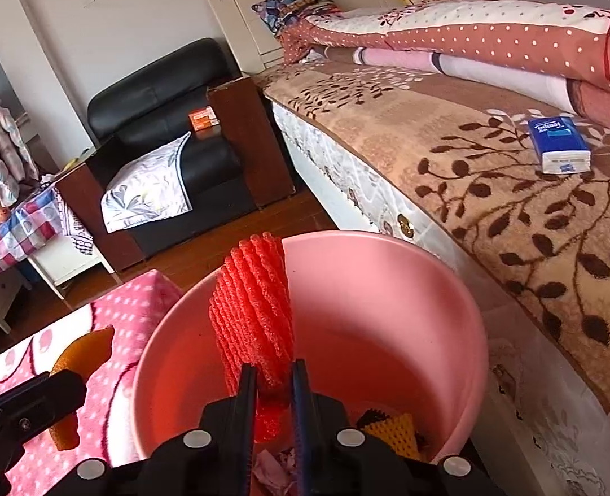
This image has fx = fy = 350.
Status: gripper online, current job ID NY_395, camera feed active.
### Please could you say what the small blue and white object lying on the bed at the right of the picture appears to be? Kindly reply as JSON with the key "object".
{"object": "packet of tissues"}

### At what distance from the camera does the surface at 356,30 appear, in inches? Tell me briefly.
Estimated at 34.4 inches.

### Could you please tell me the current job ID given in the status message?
The job ID is NY_395.

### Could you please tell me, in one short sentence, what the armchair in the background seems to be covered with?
It seems to be covered in leather or a leather-like material.

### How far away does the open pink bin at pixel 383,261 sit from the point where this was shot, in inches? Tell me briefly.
That's 10.3 inches.

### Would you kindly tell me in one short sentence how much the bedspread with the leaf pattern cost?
I'm sorry, but the photo doesn't show what the bedspread cost, so I can't tell.

